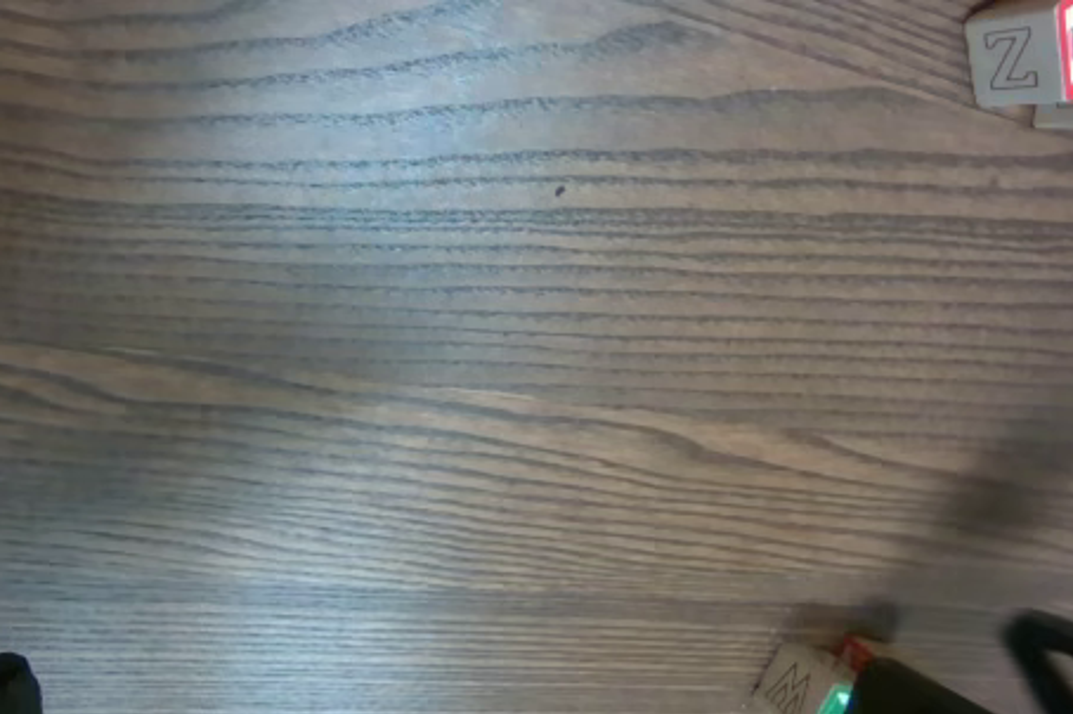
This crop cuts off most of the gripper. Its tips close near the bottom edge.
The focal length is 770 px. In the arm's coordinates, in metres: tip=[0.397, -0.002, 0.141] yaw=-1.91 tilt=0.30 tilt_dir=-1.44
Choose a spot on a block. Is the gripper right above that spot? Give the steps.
Block: pixel (1050, 46)
Where the gripper would land: (297, 386)
Offset right in the picture ≈ 0.225 m
Offset up in the picture ≈ 0.101 m
Picture right, in the arm's axes = (cos(yaw), sin(yaw)) = (cos(-1.91), sin(-1.91)) = (-0.333, -0.943)
Picture up, in the arm's axes = (-sin(yaw), cos(yaw)) = (0.943, -0.333)
Move = offset right * picture right + offset up * picture up = 0.225 * (-0.333, -0.943) + 0.101 * (0.943, -0.333) = (0.020, -0.246) m
New position = tip + move = (0.397, -0.002) + (0.020, -0.246) = (0.417, -0.248) m
Distance to move = sqrt(0.020^2 + (-0.246)^2) = 0.247 m
Lined up (within 0.02 m)? 0.247 >= 0.02, so no
